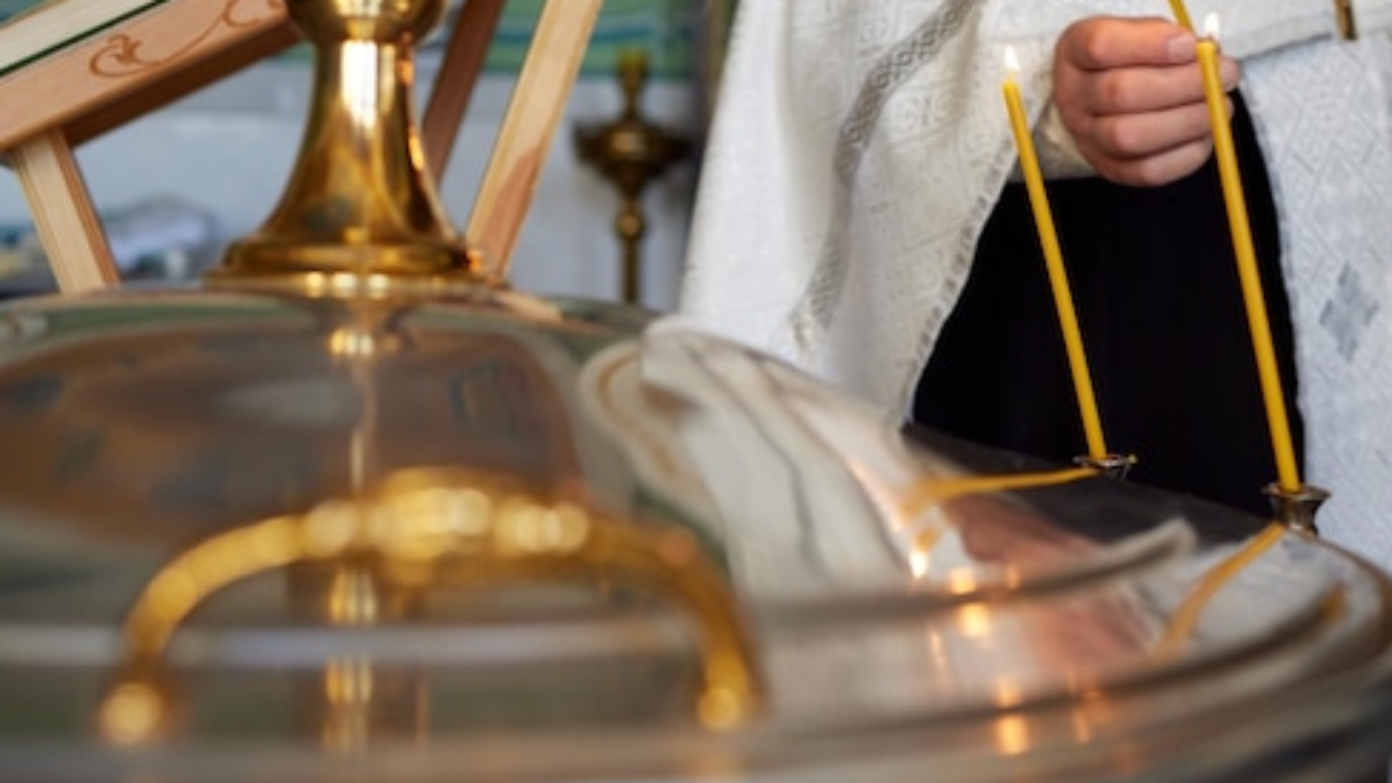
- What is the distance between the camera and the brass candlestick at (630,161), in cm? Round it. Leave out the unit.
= 292
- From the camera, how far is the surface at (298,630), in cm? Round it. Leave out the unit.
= 81
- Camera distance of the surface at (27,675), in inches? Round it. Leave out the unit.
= 32
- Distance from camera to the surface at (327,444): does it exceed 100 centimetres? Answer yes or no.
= no
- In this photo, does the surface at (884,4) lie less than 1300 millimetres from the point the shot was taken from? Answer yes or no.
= no
